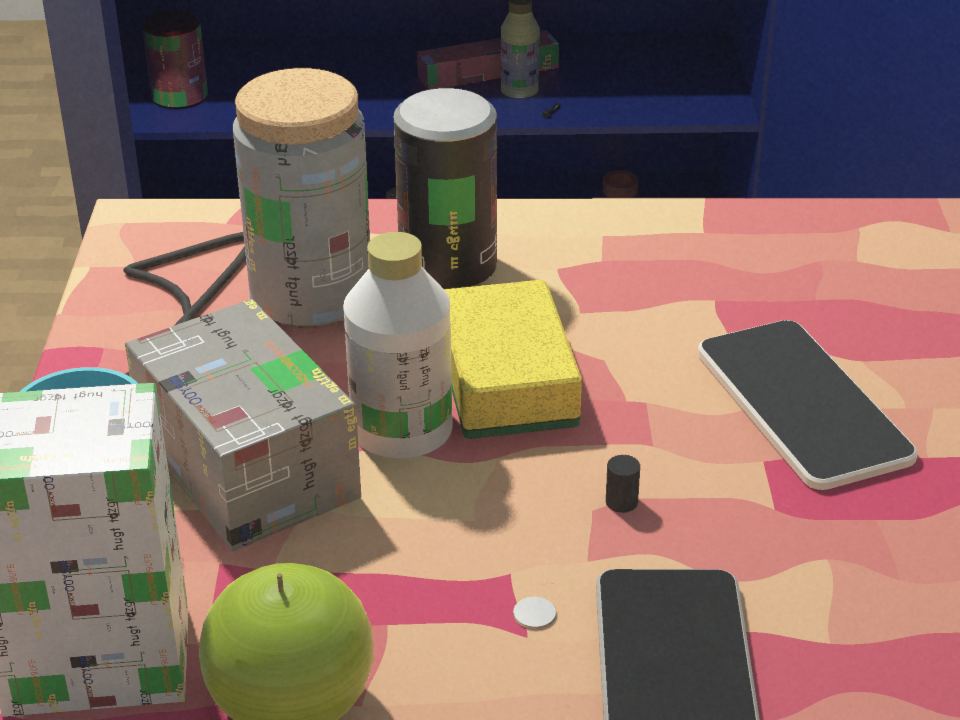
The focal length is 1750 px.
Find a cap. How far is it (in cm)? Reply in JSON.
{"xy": [622, 483], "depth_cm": 97.4}
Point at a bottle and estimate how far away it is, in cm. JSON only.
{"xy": [399, 351], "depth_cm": 98.1}
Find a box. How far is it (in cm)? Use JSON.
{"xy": [88, 553], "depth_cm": 80.9}
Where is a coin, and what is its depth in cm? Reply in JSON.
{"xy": [534, 612], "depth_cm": 92.0}
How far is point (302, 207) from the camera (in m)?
1.07
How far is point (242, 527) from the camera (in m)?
0.96
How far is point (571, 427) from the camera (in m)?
1.05
